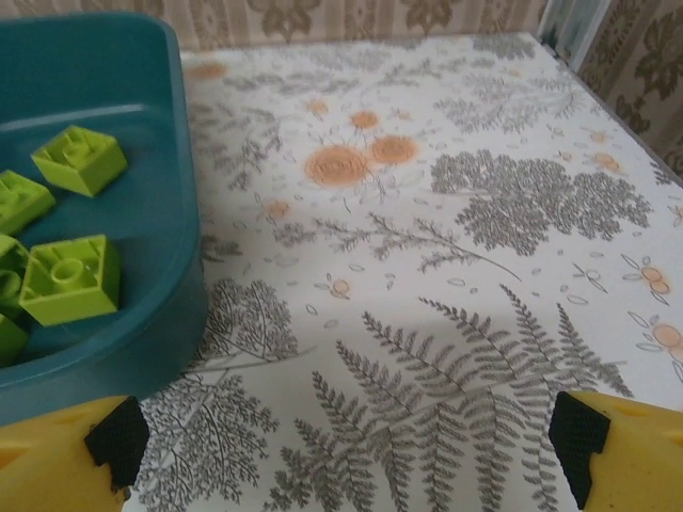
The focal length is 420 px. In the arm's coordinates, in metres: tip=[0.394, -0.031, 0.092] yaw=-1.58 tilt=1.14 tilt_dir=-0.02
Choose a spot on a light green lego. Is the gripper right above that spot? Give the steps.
Light green lego: at (81, 160)
Spot straight below the gripper: (346, 489)
Offset right in the picture ~ -0.147 m
Offset up in the picture ~ 0.162 m
Picture right, in the arm's axes = (cos(yaw), sin(yaw)) = (cos(-1.58), sin(-1.58)) = (-0.009, -1.000)
Picture up, in the arm's axes = (-sin(yaw), cos(yaw)) = (1.000, -0.009)
Move = offset right * picture right + offset up * picture up = -0.147 * (-0.009, -1.000) + 0.162 * (1.000, -0.009) = (0.163, 0.146) m
New position = tip + move = (0.394, -0.031) + (0.163, 0.146) = (0.557, 0.115) m
Length of the move = sqrt(0.163**2 + 0.146**2) = 0.219 m
Lined up (within 0.02 m)? 0.219 >= 0.02, so no
